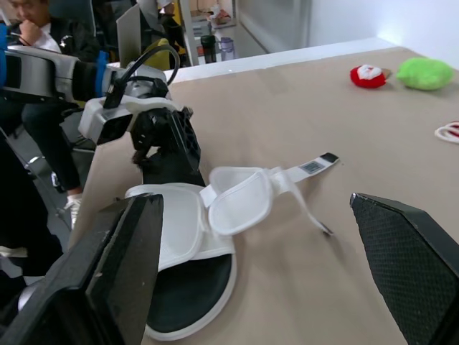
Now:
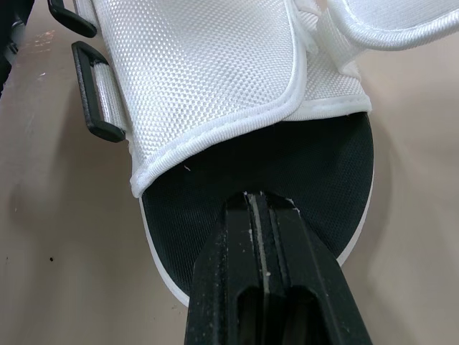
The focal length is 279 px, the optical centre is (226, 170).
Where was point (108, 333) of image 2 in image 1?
out of view
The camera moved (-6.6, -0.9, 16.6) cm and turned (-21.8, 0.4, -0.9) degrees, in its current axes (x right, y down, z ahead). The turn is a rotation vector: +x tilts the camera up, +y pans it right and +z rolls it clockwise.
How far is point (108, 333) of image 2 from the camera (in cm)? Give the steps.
Match in image 1: out of view, so can't triangulate
Depth ~ 10.6 cm
